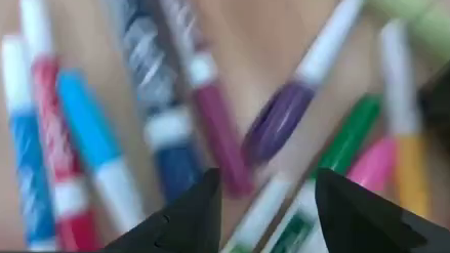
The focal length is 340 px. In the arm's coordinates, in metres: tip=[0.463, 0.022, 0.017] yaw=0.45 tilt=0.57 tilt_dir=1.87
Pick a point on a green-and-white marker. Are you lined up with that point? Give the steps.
Green-and-white marker: at (292, 234)
Spot straight below the gripper: (258, 182)
Offset right in the picture ≈ 0.014 m
Offset up in the picture ≈ -0.020 m
Picture right, in the arm's axes = (cos(yaw), sin(yaw)) = (cos(0.45), sin(0.45)) = (0.900, 0.435)
Picture up, in the arm's axes = (-sin(yaw), cos(yaw)) = (-0.435, 0.900)
Move = offset right × picture right + offset up × picture up = 0.014 × (0.900, 0.435) + (-0.020) × (-0.435, 0.900) = (0.021, -0.012) m
New position = tip + move = (0.463, 0.022) + (0.021, -0.012) = (0.484, 0.010) m
Distance to move = √(0.021² + (-0.012)²) = 0.024 m
Lined up (within 0.02 m)? 0.024 ≥ 0.02, so no
